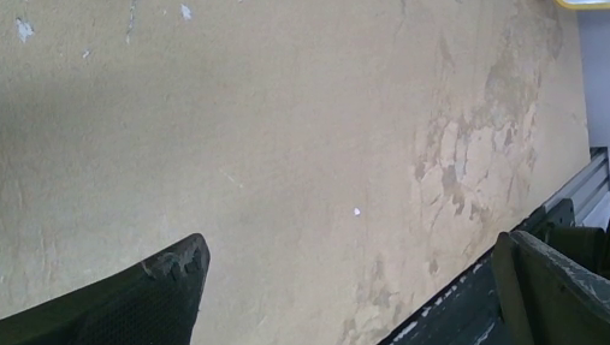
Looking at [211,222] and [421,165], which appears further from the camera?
[421,165]

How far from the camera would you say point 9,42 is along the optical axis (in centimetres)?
21.0

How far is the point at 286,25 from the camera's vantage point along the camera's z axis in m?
0.304

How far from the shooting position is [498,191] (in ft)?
1.640

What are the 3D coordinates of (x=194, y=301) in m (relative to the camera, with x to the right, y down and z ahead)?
(-0.029, 0.035, 0.146)

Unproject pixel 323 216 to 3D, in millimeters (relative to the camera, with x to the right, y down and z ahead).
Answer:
(12, 28, 326)

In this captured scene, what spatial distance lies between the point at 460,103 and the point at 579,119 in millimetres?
341

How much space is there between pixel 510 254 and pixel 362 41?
240 mm

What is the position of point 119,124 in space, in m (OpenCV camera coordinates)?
(-0.079, -0.021, 0.239)

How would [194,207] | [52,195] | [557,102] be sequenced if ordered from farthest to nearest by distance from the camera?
1. [557,102]
2. [194,207]
3. [52,195]

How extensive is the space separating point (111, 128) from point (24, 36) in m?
0.046

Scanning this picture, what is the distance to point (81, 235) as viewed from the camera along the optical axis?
0.229m

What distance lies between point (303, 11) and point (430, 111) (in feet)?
0.489

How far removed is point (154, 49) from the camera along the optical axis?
249mm

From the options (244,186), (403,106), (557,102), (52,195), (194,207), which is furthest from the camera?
(557,102)

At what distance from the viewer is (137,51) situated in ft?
0.800

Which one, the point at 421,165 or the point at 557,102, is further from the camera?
the point at 557,102

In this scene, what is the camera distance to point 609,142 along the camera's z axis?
73.6 centimetres

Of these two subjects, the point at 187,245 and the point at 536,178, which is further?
the point at 536,178

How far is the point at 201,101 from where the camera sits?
0.872ft

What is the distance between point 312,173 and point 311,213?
2.4 cm

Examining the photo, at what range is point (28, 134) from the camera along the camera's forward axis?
0.215 meters

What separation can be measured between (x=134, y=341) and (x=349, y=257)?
0.789ft
